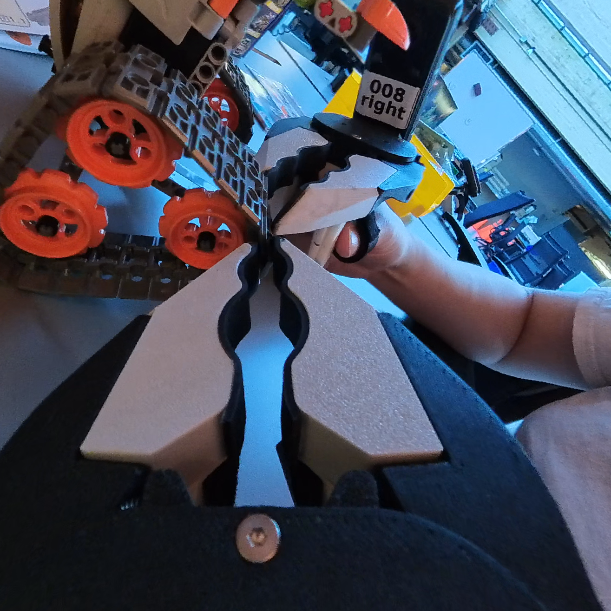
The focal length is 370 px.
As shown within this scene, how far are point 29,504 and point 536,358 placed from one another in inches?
18.23

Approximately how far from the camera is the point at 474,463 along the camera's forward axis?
68mm

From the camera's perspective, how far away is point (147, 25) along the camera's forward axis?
0.11m

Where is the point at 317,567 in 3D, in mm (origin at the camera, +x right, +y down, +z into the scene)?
(1, 33, 51)

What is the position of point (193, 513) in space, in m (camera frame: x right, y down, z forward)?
(-0.016, 0.029, 0.054)

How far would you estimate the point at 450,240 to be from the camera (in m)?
1.10

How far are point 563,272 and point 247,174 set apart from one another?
532.4cm

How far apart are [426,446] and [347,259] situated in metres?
0.17

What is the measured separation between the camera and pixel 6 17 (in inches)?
7.56

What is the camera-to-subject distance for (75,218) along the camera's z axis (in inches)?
4.72

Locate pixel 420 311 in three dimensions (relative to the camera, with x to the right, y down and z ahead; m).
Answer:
(0.113, 0.003, 0.391)

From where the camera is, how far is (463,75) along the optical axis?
3.54m

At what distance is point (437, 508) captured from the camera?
6.2 cm

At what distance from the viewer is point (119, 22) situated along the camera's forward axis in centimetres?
10.3

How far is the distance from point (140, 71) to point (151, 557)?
0.382ft

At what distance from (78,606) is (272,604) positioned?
23mm

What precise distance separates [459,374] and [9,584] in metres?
0.42

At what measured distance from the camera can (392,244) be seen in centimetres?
28.5
